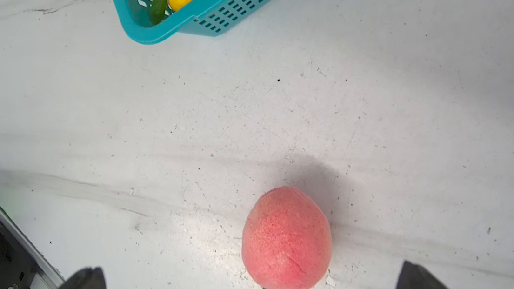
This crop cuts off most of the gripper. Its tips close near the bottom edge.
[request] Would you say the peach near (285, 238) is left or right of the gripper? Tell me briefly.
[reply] Looks like right.
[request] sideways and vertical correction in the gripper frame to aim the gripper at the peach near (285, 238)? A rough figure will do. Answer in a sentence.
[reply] It's 1 inch to the right and 4 inches down in the gripper's frame.
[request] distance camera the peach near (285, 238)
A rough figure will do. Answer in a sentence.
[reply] The peach near (285, 238) sits about 9 inches away.
